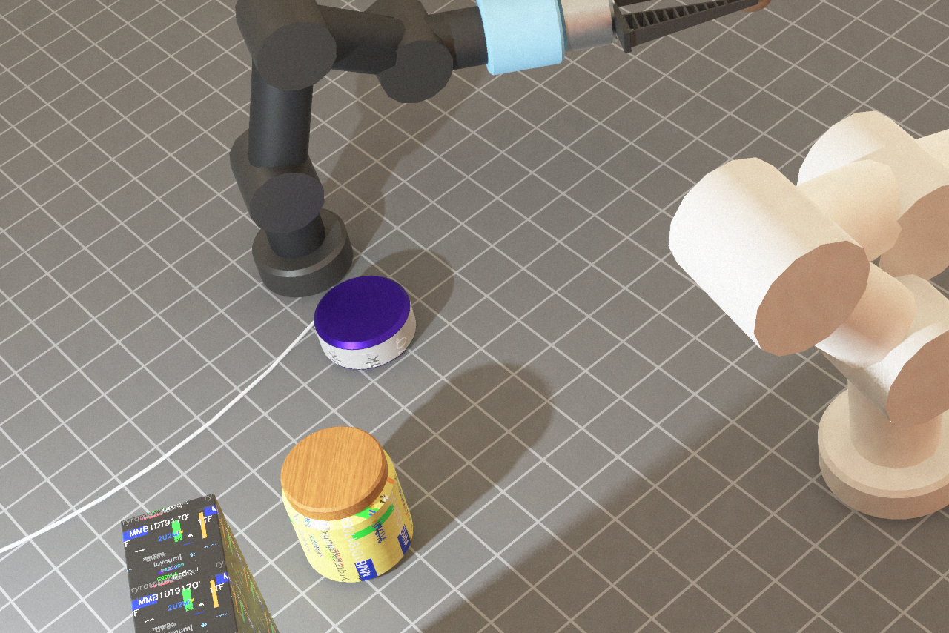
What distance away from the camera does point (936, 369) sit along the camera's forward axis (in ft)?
4.240

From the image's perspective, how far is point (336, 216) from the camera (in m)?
1.684

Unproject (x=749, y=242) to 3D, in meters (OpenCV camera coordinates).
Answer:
(0.171, -0.046, 1.158)

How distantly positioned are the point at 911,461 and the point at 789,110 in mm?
449

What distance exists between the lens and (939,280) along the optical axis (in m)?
1.551

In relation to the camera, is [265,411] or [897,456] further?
[265,411]

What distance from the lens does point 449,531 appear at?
1.468m

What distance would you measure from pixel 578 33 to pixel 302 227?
11.62 inches

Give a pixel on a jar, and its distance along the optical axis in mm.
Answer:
(346, 504), 1382 mm

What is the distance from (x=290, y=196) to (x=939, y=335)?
0.583 m

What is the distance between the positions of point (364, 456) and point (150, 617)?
0.336 m

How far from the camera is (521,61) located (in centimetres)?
162.2

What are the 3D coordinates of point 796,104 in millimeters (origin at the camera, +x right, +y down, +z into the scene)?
(299, -197, 1723)

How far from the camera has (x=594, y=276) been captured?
1623 mm

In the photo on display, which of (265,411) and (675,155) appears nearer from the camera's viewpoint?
(265,411)

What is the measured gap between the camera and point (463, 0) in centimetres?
191.5

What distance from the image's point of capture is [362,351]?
1576 mm

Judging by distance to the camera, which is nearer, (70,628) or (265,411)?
(70,628)
